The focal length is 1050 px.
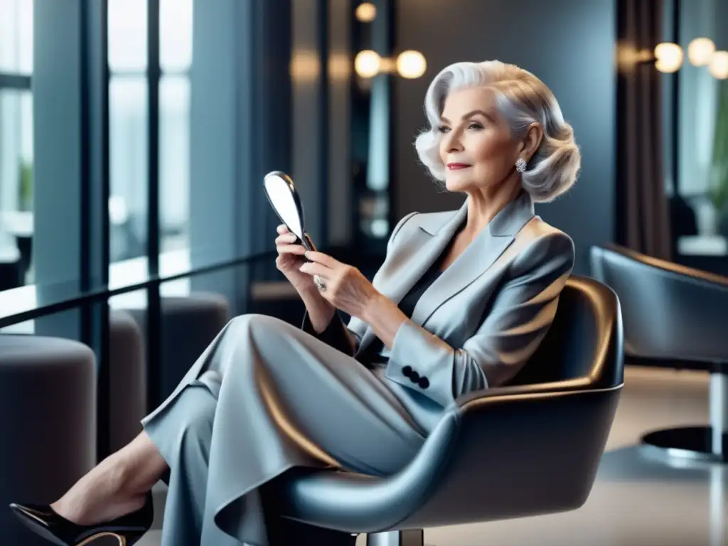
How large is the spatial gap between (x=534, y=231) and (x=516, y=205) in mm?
91

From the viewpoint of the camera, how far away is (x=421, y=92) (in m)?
7.07

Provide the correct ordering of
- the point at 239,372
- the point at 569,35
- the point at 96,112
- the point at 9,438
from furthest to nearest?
the point at 569,35 > the point at 96,112 > the point at 9,438 > the point at 239,372

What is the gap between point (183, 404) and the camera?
205cm

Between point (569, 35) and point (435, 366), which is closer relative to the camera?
point (435, 366)

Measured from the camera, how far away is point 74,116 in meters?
3.04

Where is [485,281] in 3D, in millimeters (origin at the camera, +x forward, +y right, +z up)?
(2123, 246, -17)

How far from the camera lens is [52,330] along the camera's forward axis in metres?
2.86

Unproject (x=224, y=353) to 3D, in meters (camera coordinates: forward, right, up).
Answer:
(2.10, -0.28, -0.16)

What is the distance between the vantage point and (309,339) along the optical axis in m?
2.10

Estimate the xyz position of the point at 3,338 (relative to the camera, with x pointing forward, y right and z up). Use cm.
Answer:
(259, -90, -16)

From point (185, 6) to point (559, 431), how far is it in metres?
2.37

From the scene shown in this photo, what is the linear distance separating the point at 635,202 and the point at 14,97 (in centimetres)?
486

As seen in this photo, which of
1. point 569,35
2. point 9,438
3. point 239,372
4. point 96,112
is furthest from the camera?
point 569,35

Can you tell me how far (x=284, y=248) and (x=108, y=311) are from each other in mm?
1185

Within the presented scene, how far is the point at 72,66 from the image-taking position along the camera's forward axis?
3.03 meters

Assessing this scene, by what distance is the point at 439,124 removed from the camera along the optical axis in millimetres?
2330

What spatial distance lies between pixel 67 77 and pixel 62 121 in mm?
134

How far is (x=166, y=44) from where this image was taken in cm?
359

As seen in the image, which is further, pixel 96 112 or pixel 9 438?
pixel 96 112

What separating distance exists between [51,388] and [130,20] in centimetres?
129

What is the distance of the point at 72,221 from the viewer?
308 cm
